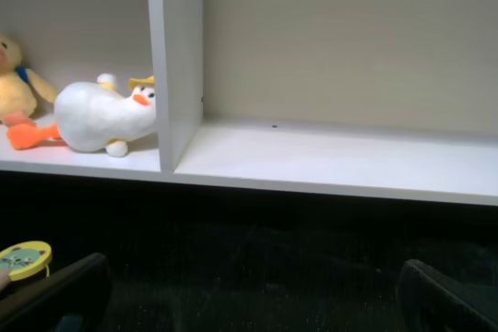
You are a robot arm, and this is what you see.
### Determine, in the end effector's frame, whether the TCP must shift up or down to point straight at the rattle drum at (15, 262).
down

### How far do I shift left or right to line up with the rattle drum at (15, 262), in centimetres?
left 23.1

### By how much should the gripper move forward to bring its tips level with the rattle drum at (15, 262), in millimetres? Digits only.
131

